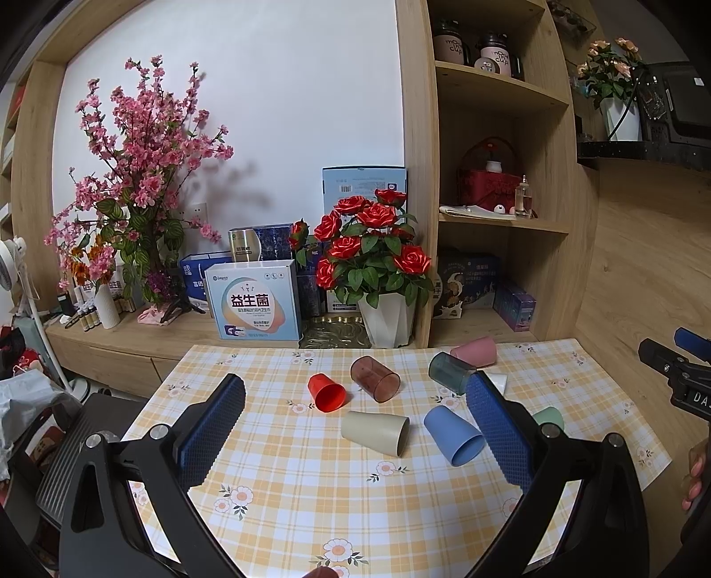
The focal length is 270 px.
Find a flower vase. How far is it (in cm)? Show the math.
Location: (389, 323)
Opposite edges: (365, 325), (413, 316)
Size in the image = √((413 - 365)² + (325 - 316)²) = 49 px
Physical size ≈ 13.3 cm
Depth = focal length · physical size / size in the image = 270 · 13.3 / 49 = 73.3 cm
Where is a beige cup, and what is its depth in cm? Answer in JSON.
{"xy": [381, 432], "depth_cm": 39.9}
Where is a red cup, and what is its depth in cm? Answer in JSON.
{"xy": [329, 394], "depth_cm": 54.6}
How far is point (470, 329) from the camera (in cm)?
85.2
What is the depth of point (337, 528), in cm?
28.5
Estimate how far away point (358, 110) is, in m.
0.82
